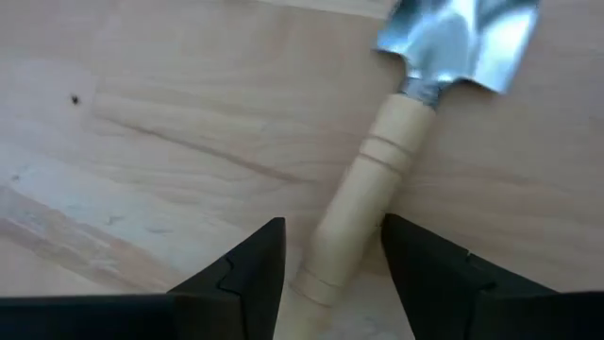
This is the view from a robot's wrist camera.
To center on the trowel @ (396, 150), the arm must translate right.
